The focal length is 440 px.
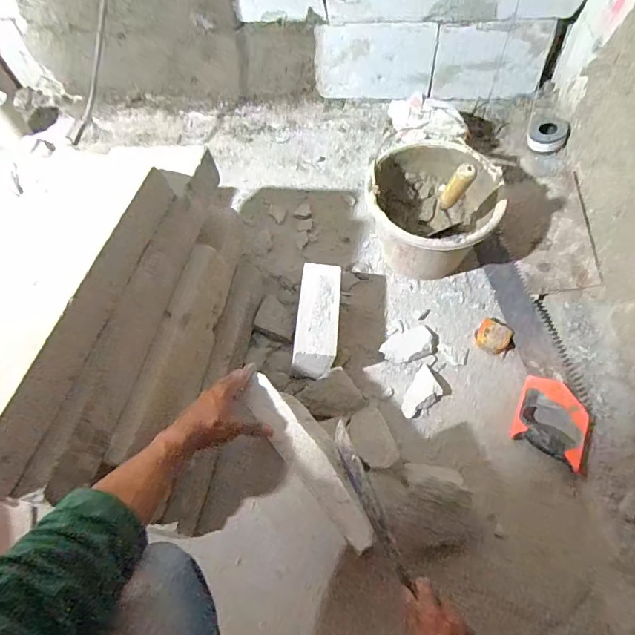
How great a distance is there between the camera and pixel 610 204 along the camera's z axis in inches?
33.42

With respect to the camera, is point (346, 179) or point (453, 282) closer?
point (453, 282)

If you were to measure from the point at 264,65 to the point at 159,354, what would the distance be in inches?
36.40

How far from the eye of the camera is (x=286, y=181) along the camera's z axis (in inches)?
46.38

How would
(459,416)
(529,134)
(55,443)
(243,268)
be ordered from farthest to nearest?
(529,134), (243,268), (459,416), (55,443)

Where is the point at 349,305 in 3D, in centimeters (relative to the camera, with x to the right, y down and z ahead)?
(6.8, -2.6, 95.0)

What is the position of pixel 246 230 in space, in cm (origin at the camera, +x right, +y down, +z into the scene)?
(-17.2, -21.1, 106.7)

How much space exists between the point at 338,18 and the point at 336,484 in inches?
42.26

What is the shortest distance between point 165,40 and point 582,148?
1.07 meters

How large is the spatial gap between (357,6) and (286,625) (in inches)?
50.52

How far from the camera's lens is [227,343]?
32.88 inches

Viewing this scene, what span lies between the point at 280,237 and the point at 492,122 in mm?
654

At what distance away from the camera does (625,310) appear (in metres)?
0.78

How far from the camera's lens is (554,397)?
77.5 centimetres

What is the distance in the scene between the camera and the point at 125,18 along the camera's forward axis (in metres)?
1.13

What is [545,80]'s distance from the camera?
1.16 m

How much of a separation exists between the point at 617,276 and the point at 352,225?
0.55m

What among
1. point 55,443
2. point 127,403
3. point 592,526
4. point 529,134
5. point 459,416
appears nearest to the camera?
point 55,443

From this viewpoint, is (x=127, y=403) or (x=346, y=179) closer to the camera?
(x=127, y=403)

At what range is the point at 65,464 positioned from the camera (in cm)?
53.6

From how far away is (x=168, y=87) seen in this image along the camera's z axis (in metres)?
1.34

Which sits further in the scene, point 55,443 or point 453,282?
point 453,282

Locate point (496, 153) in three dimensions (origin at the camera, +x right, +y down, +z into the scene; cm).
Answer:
(47.3, -43.4, 116.2)
